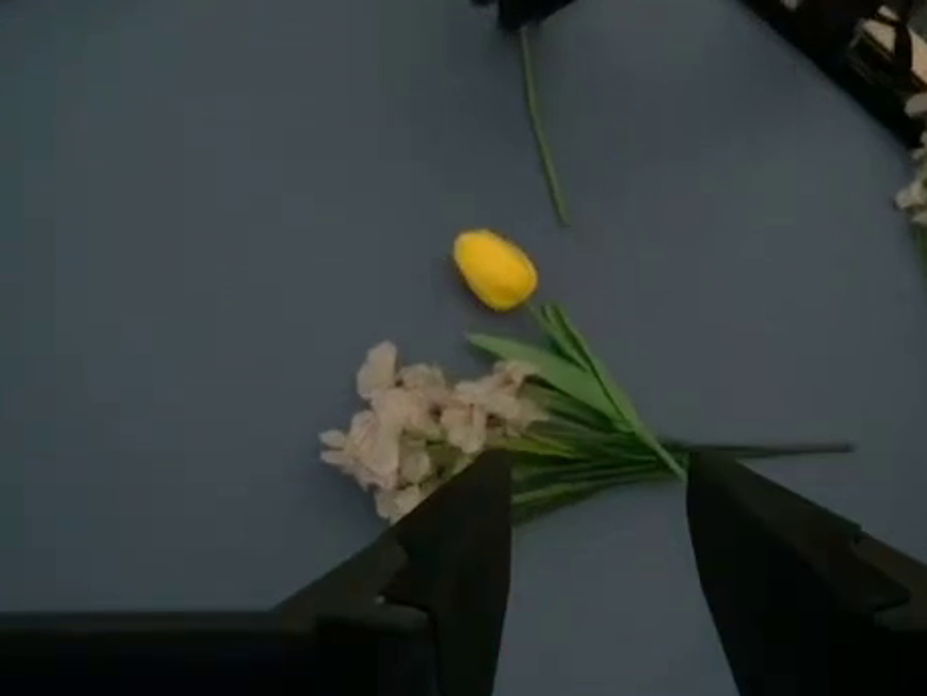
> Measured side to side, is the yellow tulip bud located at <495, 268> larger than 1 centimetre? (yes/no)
yes
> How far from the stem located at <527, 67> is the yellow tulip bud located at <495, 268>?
roughly 188 millimetres
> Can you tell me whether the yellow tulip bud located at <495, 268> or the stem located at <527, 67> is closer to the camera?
the yellow tulip bud
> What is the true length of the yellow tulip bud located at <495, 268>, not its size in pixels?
roughly 48 millimetres
